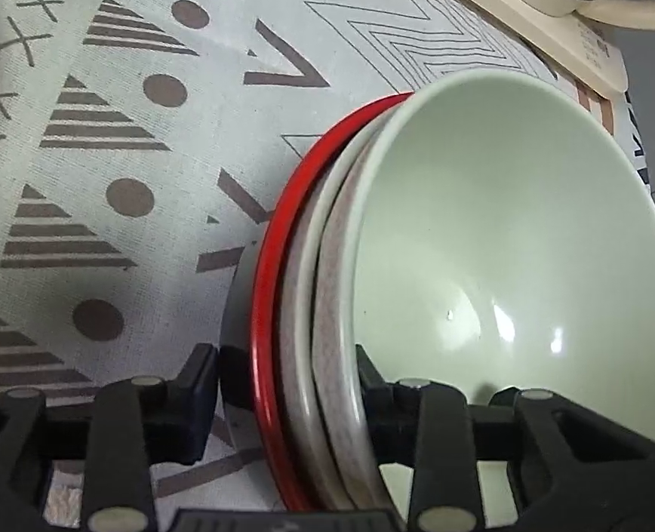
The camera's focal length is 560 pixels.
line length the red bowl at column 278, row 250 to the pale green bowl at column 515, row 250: 4.5 inches
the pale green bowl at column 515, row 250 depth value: 8.1 inches
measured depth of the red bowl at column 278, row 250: 5.0 inches
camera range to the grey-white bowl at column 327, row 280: 4.5 inches
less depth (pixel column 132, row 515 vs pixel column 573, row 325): Pixel column 132, row 515
